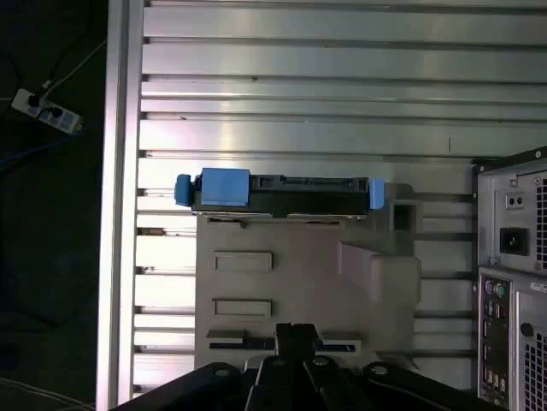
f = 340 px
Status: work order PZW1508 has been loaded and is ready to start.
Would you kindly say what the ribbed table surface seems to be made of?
It seems to be made of bare metal, probably aluminium.

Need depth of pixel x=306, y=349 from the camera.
approximately 12.6 cm

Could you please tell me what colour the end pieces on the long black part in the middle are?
They are blue.

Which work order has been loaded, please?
Work order PZW1508.

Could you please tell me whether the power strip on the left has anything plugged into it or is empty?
It has something plugged into it.

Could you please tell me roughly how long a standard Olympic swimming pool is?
A standard Olympic swimming pool is 50 metres long.

